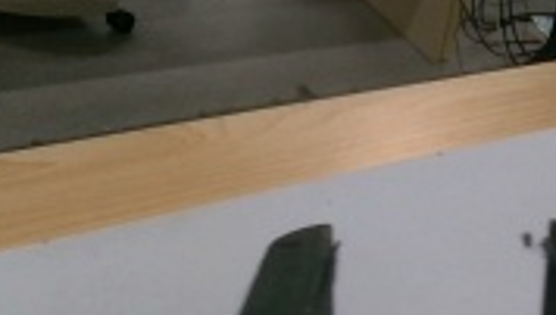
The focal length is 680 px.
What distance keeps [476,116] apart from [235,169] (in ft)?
0.547

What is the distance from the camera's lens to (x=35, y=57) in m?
1.675

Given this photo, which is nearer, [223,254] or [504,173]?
[223,254]

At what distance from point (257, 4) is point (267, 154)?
1.633 metres

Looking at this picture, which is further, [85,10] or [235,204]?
[85,10]

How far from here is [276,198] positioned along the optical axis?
32.9 cm

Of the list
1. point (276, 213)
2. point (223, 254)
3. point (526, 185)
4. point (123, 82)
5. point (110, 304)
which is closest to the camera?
point (110, 304)

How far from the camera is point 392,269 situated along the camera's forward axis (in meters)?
0.294

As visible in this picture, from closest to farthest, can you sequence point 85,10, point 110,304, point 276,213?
point 110,304
point 276,213
point 85,10

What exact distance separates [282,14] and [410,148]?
5.180ft

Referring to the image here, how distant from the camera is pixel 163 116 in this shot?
151.0 centimetres

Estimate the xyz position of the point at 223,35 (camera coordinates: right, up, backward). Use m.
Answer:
(-0.132, 0.306, -1.816)

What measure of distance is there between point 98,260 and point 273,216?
79 mm

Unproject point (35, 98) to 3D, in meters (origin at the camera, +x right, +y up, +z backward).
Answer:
(-0.506, 0.120, -1.542)

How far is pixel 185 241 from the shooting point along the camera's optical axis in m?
0.303

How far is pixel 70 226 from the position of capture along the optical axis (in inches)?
13.37

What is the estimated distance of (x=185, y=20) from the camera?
187.5cm

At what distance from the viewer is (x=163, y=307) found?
27.3cm

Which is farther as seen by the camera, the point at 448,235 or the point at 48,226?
the point at 48,226

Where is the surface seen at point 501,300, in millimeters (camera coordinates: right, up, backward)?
(97, -62, -281)

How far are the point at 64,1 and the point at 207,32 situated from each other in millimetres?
338

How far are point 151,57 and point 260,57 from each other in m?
0.259

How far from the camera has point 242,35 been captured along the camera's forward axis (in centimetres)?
182.3
